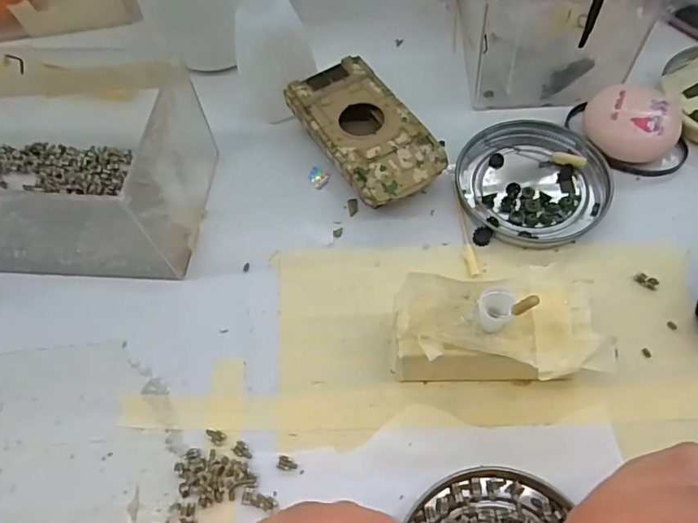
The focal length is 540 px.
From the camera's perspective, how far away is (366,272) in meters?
0.269

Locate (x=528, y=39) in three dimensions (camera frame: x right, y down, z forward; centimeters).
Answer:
(10.8, -13.3, 31.6)

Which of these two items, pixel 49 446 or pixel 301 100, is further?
pixel 301 100

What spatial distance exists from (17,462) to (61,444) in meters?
0.019

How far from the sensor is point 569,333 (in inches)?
8.15

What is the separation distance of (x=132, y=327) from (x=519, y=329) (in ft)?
0.596

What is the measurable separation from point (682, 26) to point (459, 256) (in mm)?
221

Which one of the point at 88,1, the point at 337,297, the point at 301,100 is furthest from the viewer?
the point at 88,1

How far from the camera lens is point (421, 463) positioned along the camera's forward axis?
0.220 metres

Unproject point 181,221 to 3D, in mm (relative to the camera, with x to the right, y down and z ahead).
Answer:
(-88, -21, 288)

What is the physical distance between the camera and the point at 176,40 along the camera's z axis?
324mm

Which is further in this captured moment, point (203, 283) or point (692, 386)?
point (203, 283)

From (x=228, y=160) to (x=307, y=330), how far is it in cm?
11.9

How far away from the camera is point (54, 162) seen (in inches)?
12.44

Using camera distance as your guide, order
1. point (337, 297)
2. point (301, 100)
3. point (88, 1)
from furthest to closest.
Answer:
point (88, 1), point (301, 100), point (337, 297)

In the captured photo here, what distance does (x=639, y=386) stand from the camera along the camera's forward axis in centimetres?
22.7

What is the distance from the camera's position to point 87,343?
0.265 m

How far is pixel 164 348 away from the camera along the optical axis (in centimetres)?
25.9

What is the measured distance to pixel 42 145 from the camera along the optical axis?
1.051 ft

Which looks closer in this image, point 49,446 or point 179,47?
point 49,446

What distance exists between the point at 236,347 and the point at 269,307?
25 mm

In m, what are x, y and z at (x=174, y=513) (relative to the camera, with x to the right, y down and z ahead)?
(-0.071, 0.102, 0.221)

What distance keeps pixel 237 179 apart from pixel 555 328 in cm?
19.0
